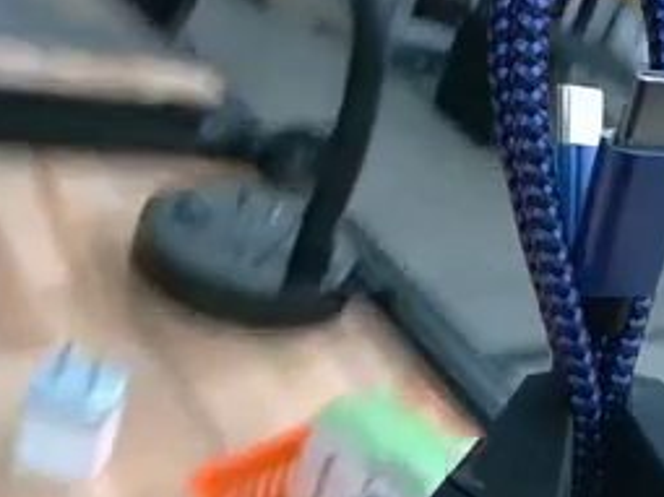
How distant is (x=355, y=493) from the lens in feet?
0.94

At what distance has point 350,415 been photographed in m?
0.30

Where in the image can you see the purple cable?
(592, 100)

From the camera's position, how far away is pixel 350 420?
0.967 feet

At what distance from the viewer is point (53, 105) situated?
2.052 ft

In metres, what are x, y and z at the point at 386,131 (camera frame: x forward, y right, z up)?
(3.274, 0.217, 0.445)

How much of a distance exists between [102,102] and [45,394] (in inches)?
13.63

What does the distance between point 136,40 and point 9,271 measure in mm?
141

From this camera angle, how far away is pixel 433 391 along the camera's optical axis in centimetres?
46.7

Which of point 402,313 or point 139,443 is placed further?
point 402,313

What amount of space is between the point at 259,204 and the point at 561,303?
466mm

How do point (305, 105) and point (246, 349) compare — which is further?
point (305, 105)

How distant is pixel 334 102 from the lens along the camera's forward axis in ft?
10.96

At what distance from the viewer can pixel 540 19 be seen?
86 millimetres

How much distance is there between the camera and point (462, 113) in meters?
3.46

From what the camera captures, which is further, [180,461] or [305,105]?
[305,105]

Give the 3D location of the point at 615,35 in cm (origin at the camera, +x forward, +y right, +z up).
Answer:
(359.0, 124.0, 94.8)

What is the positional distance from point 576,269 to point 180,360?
367 mm
